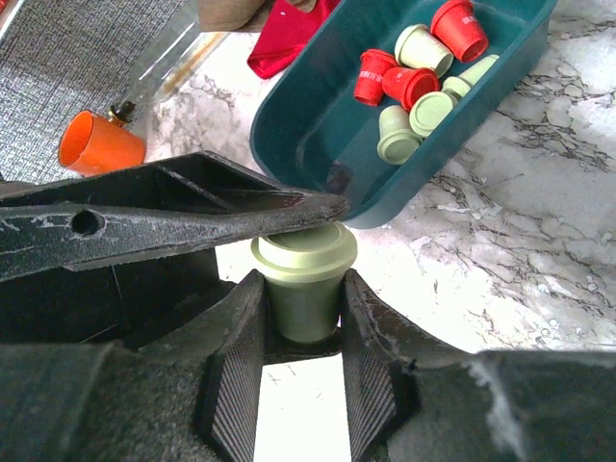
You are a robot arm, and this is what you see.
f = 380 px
**What's the z-distance of the dark teal storage basket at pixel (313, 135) from the camera?**
39.0 centimeters

**Which way, and how far, should the hand shift sideways to be centered on the dark teal storage basket?**
0.9 centimeters right

